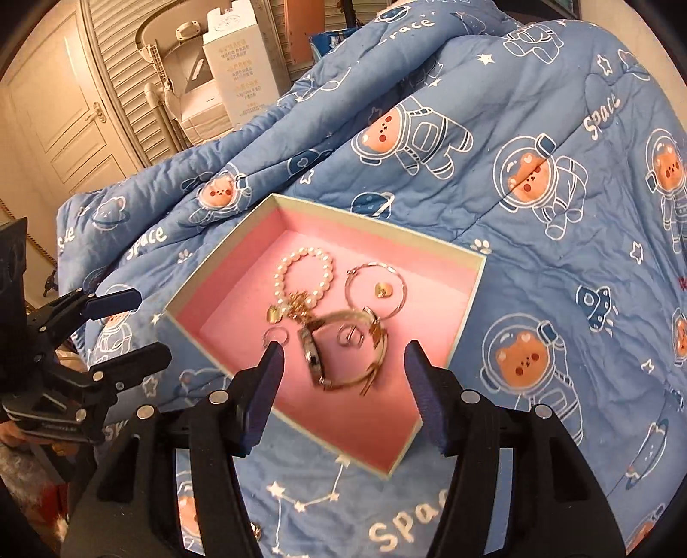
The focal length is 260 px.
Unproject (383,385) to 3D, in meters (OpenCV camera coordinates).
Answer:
(0.028, 0.075, 0.169)

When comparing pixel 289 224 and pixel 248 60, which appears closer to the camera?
pixel 289 224

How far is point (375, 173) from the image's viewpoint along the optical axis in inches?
9.67

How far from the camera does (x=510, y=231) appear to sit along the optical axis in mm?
209

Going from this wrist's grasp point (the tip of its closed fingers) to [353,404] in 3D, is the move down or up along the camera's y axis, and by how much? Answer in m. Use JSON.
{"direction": "down", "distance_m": 0.050}

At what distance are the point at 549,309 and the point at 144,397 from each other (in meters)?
0.37

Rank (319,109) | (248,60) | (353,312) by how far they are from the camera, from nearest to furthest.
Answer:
(353,312) → (319,109) → (248,60)

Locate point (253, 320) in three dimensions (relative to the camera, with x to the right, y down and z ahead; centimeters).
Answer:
(-7.6, 3.8, 21.6)

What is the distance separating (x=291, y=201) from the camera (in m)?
0.23

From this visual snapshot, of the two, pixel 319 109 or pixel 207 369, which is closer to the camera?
pixel 207 369

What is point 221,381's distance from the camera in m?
0.18

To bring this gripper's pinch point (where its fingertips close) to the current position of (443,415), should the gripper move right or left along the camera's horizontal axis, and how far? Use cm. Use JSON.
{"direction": "right", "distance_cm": 2.9}

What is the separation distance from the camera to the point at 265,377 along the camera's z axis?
91mm

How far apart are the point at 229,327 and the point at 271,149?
0.19 metres

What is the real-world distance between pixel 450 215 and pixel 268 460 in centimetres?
25.9

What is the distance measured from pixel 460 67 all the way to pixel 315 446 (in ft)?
1.05

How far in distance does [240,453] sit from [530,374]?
0.618 feet

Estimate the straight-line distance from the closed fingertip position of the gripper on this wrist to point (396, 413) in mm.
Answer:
69

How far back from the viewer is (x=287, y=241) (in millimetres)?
265

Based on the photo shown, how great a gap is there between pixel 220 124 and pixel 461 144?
106.9cm

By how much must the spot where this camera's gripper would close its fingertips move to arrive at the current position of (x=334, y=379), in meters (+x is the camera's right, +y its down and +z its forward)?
(-0.007, 0.036, 0.048)

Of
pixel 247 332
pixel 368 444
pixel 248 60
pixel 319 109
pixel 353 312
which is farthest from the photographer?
pixel 248 60

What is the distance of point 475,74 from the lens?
15.1 cm

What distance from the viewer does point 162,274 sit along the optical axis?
0.831 feet

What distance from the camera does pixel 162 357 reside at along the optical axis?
0.12m

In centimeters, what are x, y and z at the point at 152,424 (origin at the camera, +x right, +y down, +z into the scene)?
(-5.7, 4.4, 5.4)

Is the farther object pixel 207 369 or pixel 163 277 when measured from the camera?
pixel 163 277
